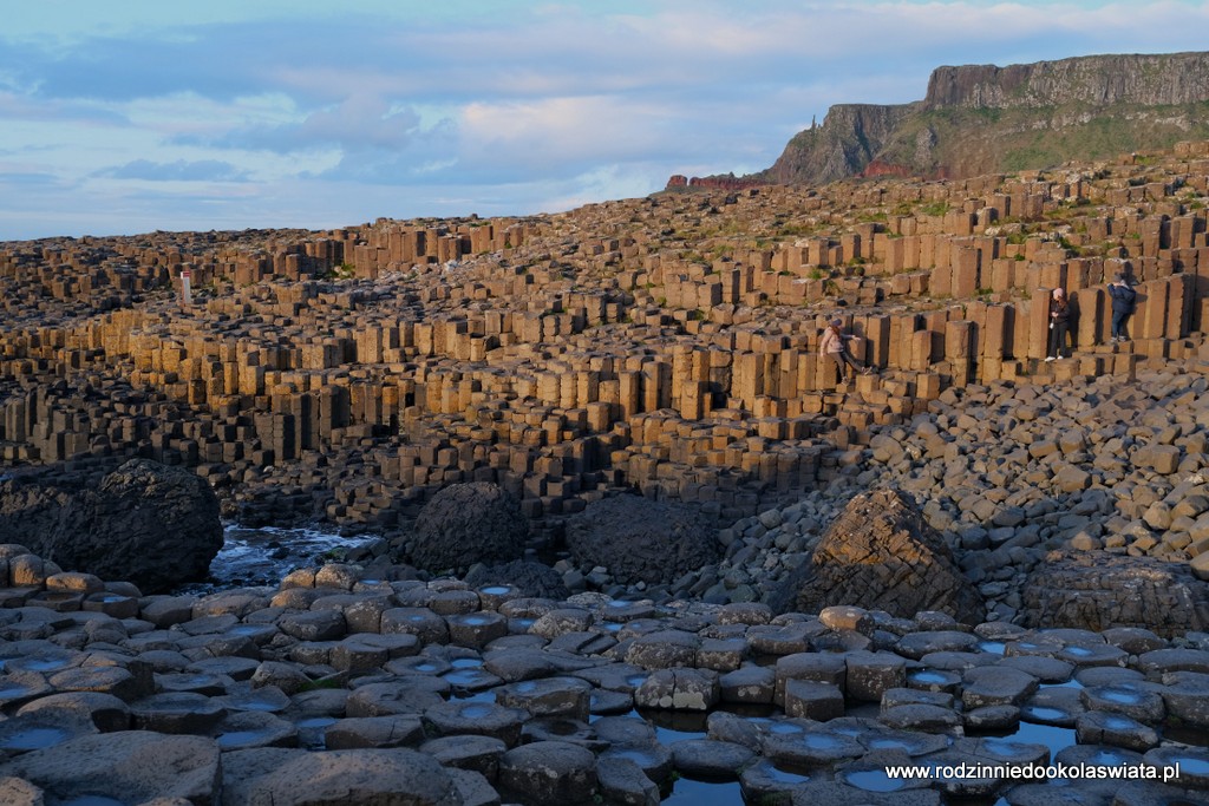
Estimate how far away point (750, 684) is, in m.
7.58
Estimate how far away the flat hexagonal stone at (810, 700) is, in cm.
726.2
